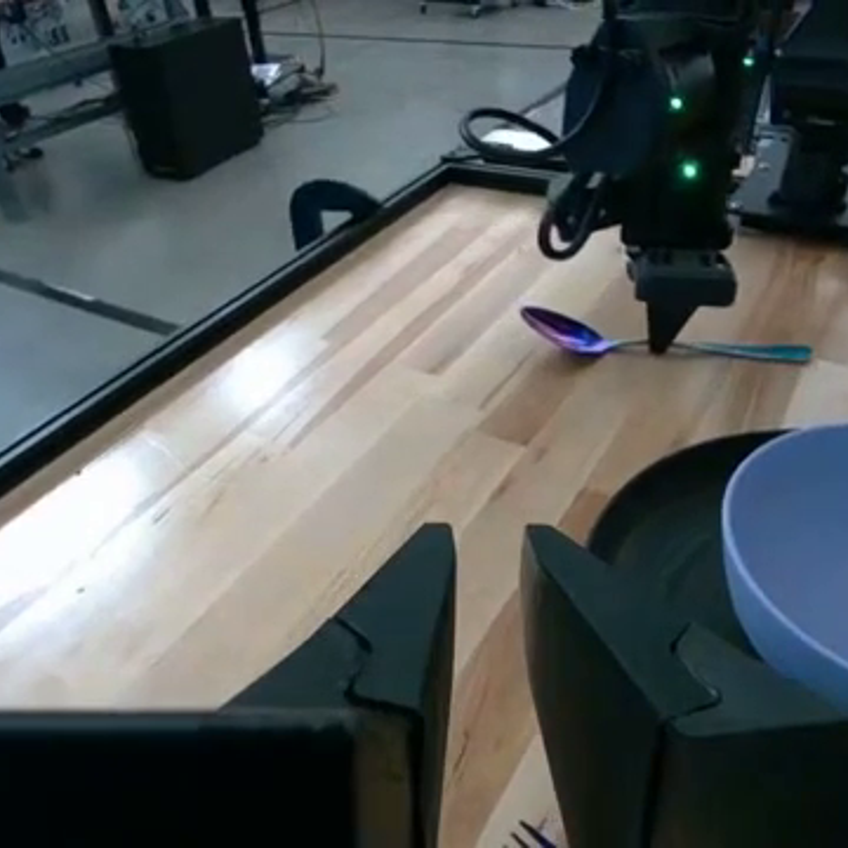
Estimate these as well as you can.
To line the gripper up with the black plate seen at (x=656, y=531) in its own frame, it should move 10.6 centimetres right and 12.7 centimetres down.
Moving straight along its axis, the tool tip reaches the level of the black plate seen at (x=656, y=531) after 25.5 centimetres.
